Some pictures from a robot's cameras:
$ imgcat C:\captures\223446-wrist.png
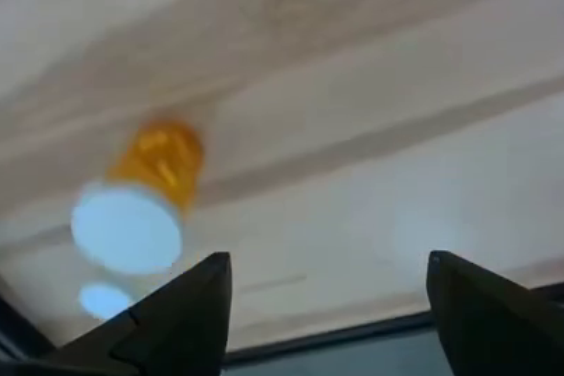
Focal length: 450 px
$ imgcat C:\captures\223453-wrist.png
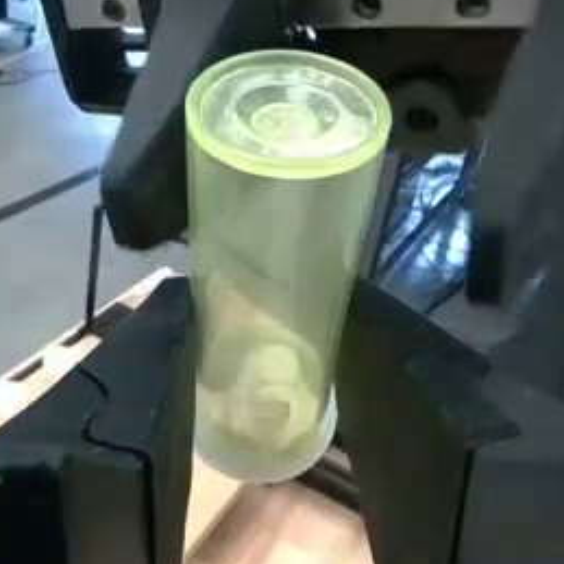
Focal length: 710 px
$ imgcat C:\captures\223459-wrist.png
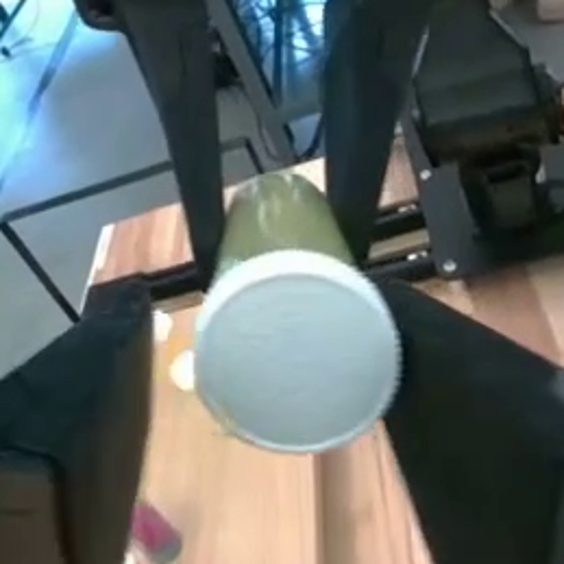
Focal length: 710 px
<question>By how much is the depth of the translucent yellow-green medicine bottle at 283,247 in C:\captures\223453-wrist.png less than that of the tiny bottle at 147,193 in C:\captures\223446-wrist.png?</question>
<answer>0.095 metres</answer>
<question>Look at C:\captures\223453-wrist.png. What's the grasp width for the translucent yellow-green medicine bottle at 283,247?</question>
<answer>0.021 metres</answer>
